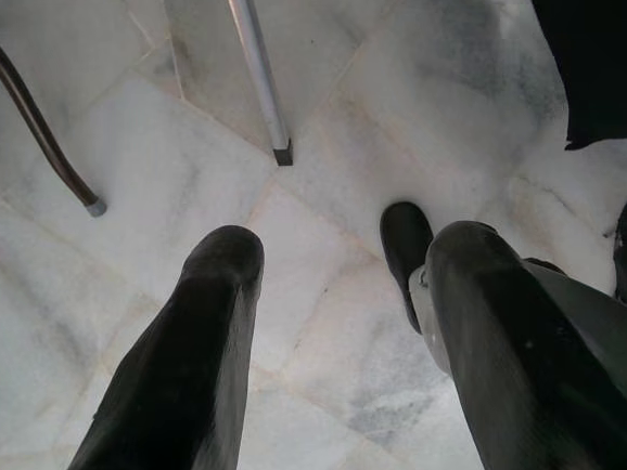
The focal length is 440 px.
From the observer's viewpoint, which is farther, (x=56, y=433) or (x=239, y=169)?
(x=56, y=433)

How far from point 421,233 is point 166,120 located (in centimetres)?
39.9

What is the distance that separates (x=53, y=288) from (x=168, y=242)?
0.215 meters

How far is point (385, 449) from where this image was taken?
0.665 meters

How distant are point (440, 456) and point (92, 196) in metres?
0.650

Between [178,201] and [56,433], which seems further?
[56,433]

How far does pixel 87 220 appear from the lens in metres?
0.666

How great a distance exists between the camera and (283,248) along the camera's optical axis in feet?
2.096

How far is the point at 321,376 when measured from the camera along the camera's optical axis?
659 millimetres

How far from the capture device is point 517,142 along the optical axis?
586 mm

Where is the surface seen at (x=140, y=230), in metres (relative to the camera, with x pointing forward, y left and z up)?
(0.659, 0.263, 0.008)

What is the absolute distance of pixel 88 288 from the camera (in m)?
0.685

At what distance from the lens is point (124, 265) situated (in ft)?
2.203

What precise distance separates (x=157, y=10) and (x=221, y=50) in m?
0.108

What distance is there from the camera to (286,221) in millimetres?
633

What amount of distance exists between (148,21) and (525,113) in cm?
54.1

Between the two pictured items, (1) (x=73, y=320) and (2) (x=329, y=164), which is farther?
(1) (x=73, y=320)

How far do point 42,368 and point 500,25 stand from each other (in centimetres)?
87.5

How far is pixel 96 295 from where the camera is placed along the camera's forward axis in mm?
685

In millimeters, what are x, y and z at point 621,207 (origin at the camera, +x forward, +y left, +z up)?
(584, -419, 38)

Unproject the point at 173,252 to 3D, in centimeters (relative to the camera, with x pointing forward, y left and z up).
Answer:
(65.9, 21.3, -2.7)
